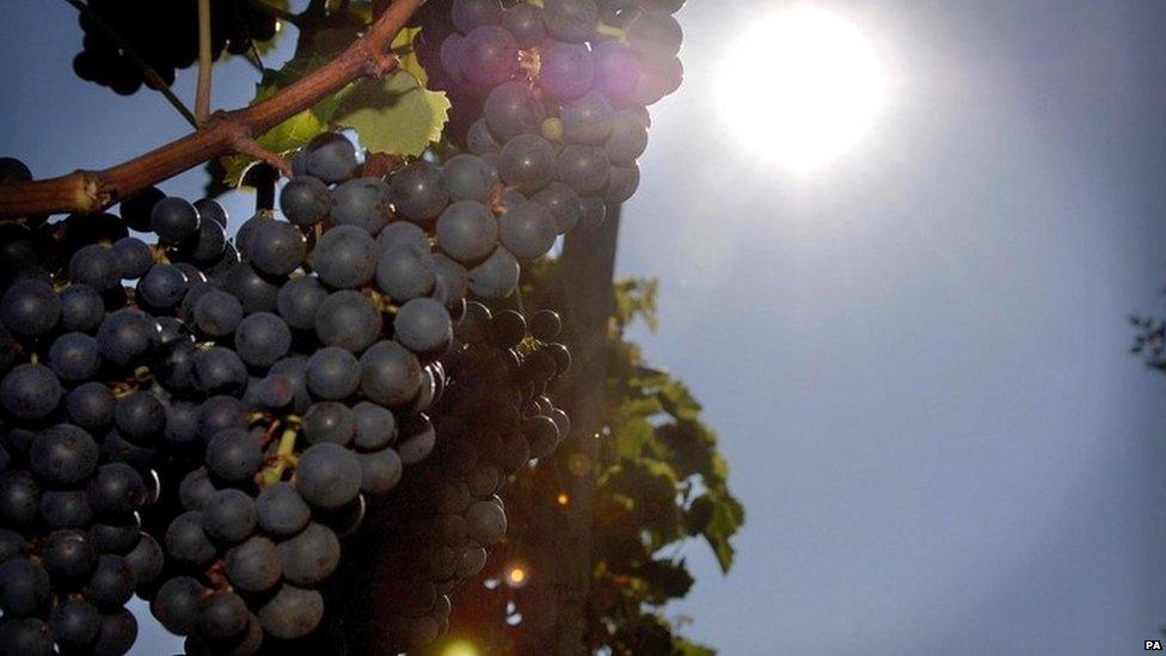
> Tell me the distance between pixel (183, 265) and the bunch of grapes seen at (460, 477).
0.102 meters
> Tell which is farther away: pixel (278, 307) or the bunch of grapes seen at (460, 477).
the bunch of grapes seen at (460, 477)
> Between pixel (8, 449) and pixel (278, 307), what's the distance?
0.073 meters
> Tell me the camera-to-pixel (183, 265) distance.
0.394 meters
